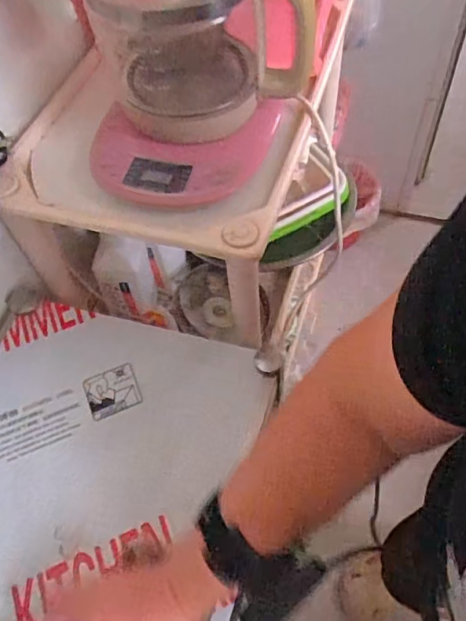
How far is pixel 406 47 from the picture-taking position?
4.085ft

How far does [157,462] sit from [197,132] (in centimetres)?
33.0

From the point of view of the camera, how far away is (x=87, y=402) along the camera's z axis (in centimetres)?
56.2

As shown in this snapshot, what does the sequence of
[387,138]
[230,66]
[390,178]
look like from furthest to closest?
1. [390,178]
2. [387,138]
3. [230,66]

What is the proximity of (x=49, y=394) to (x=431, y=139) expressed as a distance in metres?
1.473

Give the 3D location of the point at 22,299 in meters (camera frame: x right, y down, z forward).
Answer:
(-0.258, -0.013, 0.669)

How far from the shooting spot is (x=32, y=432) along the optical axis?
1.796 feet

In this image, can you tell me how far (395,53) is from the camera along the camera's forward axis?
4.049 feet

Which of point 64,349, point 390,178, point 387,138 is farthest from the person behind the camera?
point 390,178

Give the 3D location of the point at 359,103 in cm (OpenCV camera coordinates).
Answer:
(32.8, -53.6, 134.3)

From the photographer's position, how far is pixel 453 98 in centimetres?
159.6

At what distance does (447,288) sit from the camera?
282 millimetres

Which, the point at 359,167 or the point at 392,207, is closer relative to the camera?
the point at 359,167

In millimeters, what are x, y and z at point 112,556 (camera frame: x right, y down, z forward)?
(-106, 218, 478)

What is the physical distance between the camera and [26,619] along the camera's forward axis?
458 millimetres

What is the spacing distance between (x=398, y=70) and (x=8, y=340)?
113.9cm

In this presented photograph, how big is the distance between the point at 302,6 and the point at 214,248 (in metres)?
0.228

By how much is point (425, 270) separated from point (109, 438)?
1.251 feet

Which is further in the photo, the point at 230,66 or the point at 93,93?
the point at 93,93

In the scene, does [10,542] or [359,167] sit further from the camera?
[359,167]

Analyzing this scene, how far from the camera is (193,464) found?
0.524m

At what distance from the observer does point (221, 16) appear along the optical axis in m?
0.442

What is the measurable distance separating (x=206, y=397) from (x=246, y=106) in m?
0.297
